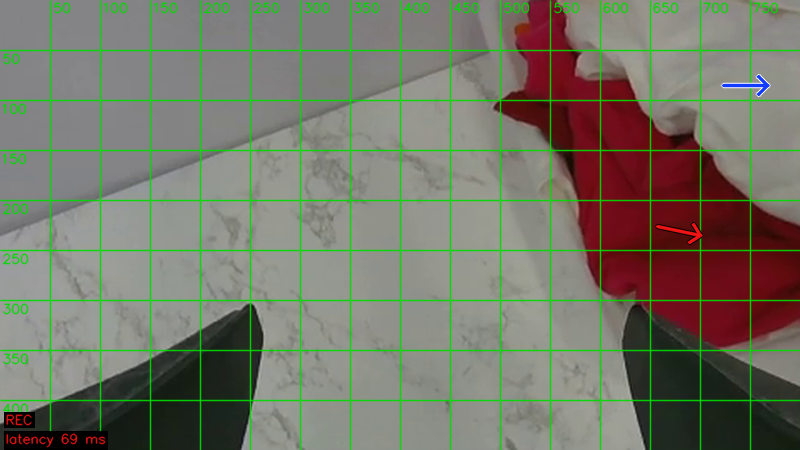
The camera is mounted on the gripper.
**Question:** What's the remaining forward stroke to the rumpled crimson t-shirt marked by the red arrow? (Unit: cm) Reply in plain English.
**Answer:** Around 18 centimetres forward.

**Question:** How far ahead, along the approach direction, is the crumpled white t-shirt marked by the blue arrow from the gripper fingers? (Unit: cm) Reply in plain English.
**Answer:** Approximately 20 centimetres.

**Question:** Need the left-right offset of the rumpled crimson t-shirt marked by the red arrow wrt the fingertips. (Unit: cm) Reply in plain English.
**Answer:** 16 centimetres right, roughly.

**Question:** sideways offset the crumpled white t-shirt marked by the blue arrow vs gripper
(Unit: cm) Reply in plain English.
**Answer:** Should be 17 centimetres right.

